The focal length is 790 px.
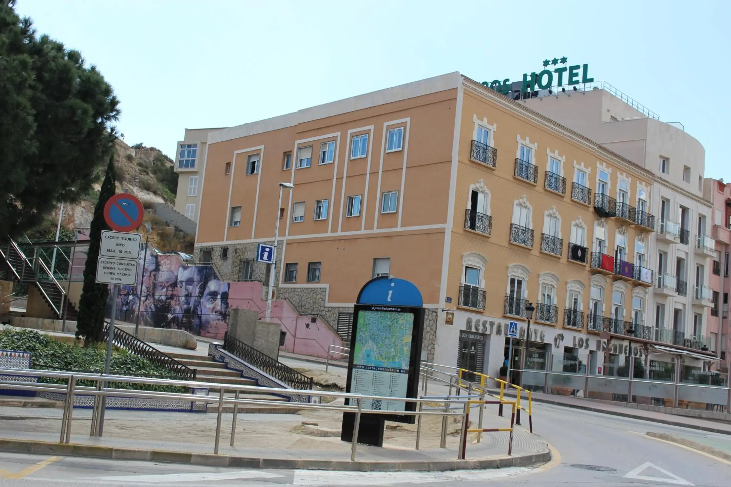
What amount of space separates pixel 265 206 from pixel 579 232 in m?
19.2

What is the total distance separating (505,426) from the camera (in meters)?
18.8

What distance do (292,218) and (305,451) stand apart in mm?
36391

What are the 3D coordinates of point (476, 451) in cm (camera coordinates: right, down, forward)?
(191, 359, 1363)

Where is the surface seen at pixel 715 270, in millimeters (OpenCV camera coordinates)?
(26887, 2087, 60688)

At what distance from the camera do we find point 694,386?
103 ft

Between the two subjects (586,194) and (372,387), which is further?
(586,194)

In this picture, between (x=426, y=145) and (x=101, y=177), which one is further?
(x=426, y=145)

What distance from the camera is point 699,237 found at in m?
57.9

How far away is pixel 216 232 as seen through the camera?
52812 mm

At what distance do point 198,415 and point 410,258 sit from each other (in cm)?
2433

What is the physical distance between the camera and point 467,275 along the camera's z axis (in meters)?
39.7

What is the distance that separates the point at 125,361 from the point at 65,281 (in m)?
25.4

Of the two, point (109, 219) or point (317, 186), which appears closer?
point (109, 219)

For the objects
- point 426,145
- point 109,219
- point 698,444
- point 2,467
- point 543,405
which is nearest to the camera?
point 2,467

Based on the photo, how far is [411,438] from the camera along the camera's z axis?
16.7 m

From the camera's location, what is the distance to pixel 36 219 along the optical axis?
17234 millimetres

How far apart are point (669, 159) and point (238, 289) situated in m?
31.7

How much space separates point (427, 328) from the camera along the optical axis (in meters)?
38.4

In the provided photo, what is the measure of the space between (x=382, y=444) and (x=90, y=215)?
208ft

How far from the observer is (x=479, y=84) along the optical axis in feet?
131

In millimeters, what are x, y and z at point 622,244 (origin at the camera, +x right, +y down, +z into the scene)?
(16439, 86, 50500)

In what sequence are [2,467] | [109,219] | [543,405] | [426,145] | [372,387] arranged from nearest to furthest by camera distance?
[2,467]
[109,219]
[372,387]
[543,405]
[426,145]
